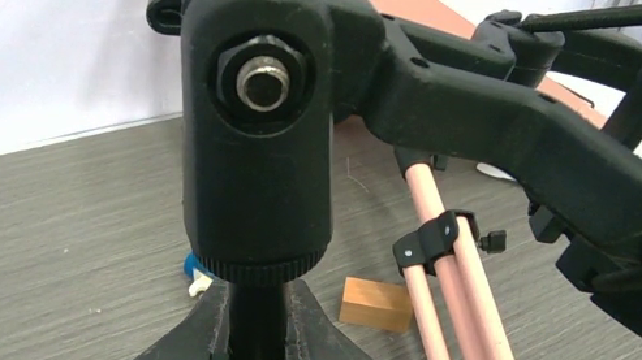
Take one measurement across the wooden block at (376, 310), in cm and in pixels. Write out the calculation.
Actual size ~ 3.2 cm
Endpoints: (374, 326), (381, 283)
Size in the image = sqrt((381 - 374)**2 + (326 - 283)**2) = 44 px
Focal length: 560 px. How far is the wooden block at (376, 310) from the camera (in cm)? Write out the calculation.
Depth = focal length * actual size / size in the image = 560 * 3.2 / 44 = 40.7 cm
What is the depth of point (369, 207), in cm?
51.5
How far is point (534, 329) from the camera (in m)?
0.42
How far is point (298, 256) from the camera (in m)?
0.09
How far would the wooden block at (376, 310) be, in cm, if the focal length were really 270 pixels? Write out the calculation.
Depth = focal length * actual size / size in the image = 270 * 3.2 / 44 = 19.6 cm
